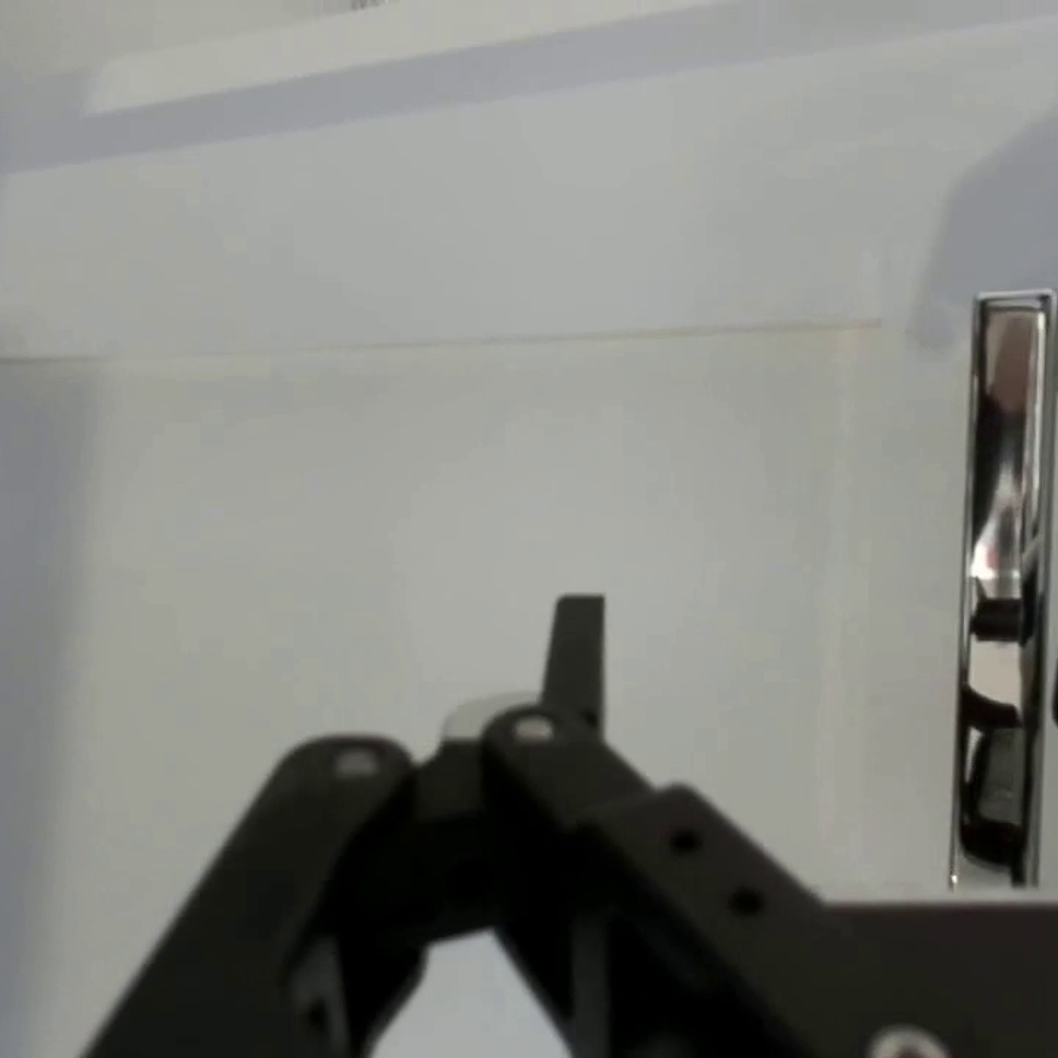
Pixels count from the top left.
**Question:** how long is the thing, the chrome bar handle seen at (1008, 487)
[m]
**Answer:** 0.096 m

